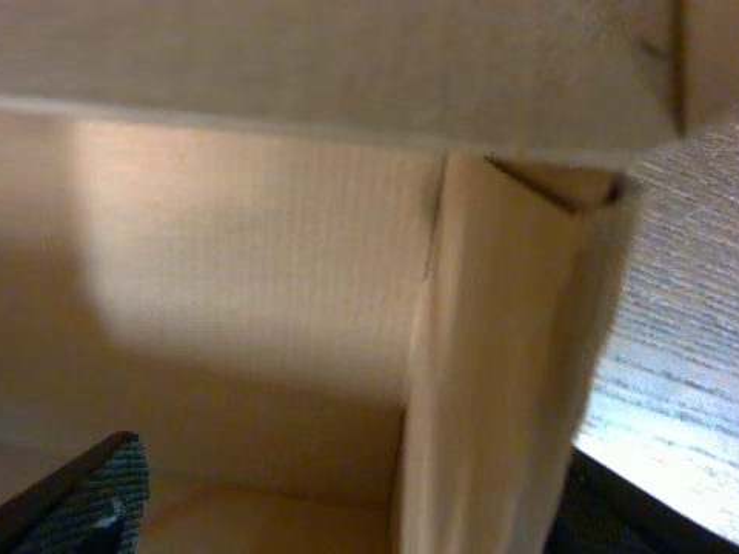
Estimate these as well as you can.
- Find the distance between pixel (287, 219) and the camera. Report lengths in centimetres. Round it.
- 15 cm
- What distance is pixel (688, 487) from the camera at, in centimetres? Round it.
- 17 cm
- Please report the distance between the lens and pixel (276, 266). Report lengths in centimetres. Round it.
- 16 cm
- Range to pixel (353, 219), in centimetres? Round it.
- 15 cm
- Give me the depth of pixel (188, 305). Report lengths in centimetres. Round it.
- 15 cm
